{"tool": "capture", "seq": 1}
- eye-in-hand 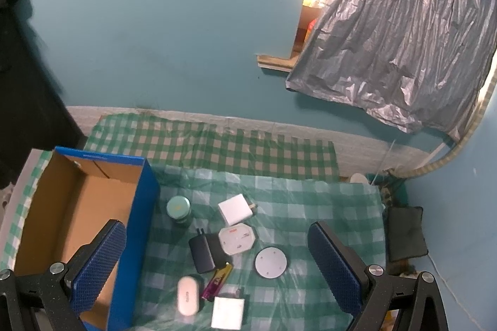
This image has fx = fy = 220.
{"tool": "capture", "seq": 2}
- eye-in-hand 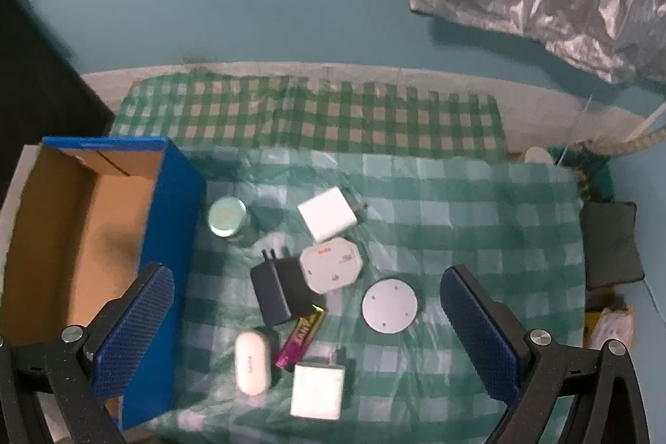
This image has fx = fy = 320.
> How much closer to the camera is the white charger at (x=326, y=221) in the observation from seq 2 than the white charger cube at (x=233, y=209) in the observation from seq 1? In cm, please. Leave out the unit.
5
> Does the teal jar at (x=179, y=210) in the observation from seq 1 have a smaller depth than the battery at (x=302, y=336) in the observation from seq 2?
nope
